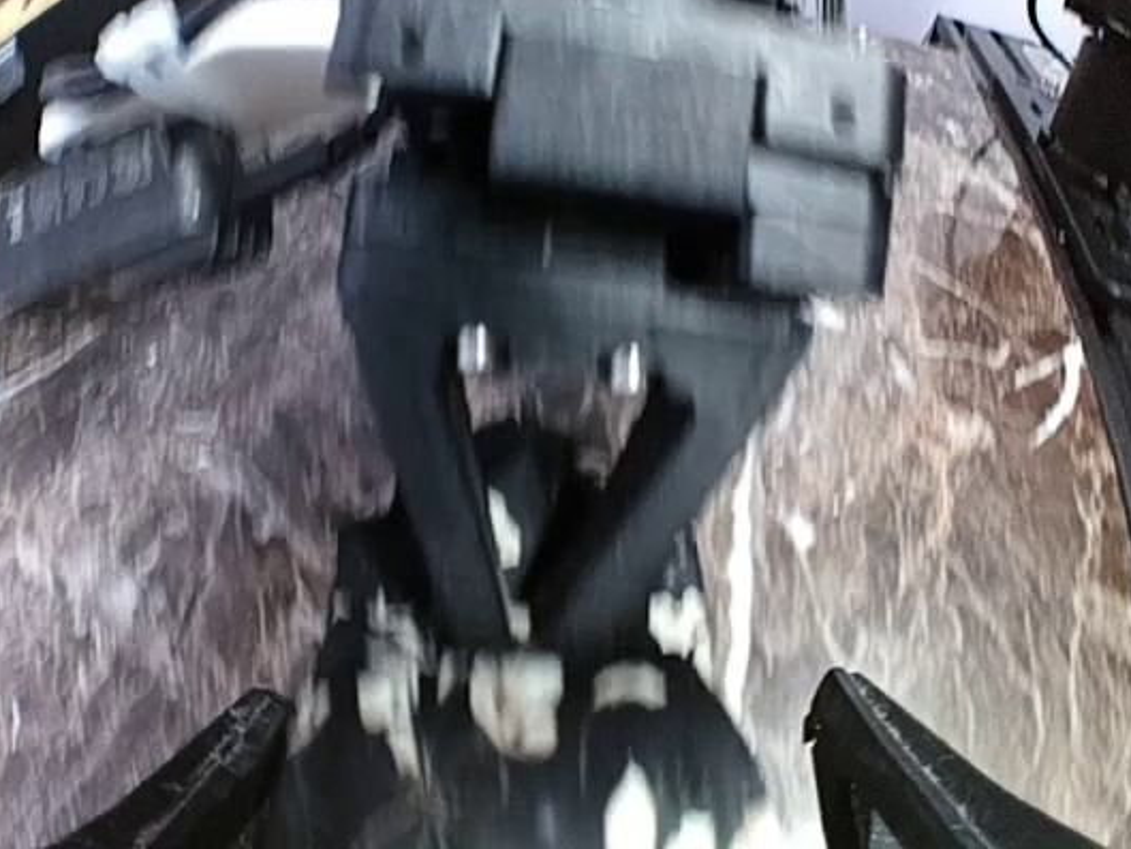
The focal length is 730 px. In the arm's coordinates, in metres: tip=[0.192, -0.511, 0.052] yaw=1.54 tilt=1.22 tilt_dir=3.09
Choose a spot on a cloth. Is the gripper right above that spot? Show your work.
Cloth: at (518, 704)
Going straight down, the gripper lands at: (549, 783)
Offset right in the picture ≈ -0.005 m
Offset up in the picture ≈ 0.011 m
Picture right, in the arm's axes = (cos(yaw), sin(yaw)) = (cos(1.54), sin(1.54)) = (0.031, 1.000)
Picture up, in the arm's axes = (-sin(yaw), cos(yaw)) = (-1.000, 0.031)
Move = offset right × picture right + offset up × picture up = -0.005 × (0.031, 1.000) + 0.011 × (-1.000, 0.031) = (-0.011, -0.005) m
Target = tip + move = (0.192, -0.511) + (-0.011, -0.005) = (0.181, -0.516) m
Distance to move = √((-0.011)² + (-0.005)²) = 0.012 m
Lined up (within 0.02 m)? 0.012 < 0.02, so yes
